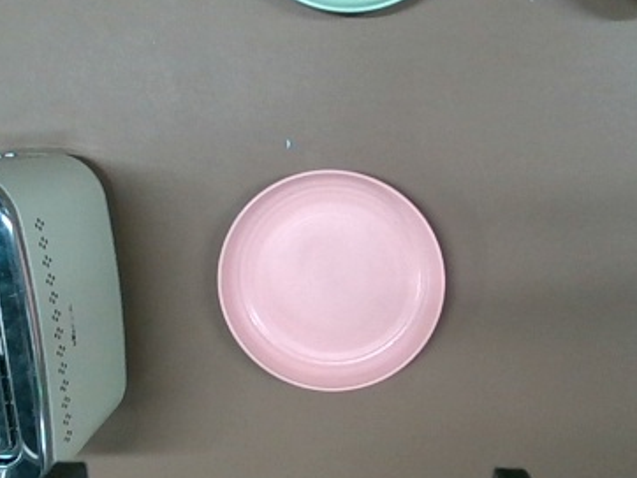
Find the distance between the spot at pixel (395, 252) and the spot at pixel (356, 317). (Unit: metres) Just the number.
0.069
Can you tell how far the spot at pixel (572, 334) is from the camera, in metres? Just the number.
0.612
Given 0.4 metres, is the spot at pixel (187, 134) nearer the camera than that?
nope
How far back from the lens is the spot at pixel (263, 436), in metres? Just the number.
0.649
